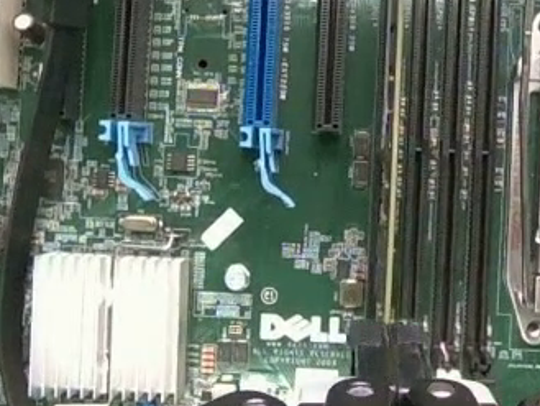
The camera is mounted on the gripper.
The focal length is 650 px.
Q1. Find the distance between the green motherboard at pixel (278, 288) and the camera.
A1. 20.4 cm

Q2. What is the Euclidean distance between the green motherboard at pixel (278, 288) and the ram at pixel (399, 107)?
A2. 6.7 cm

Q3. I want to know how far the ribbed silver heatsink at pixel (107, 322) is from the camera.
A3. 20.2 cm

Q4. How far into the scene is point (480, 308), counting from the camera?
A4. 19.3 cm

Q5. What depth does the camera see the ram at pixel (399, 107) at?
A5. 19.3 cm

Q6. How far apart are point (51, 15) and point (12, 211) in real space, point to point?
A6. 5.9 cm

Q7. Looking at this photo, what's the depth of point (291, 110)?
A7. 20.0 cm

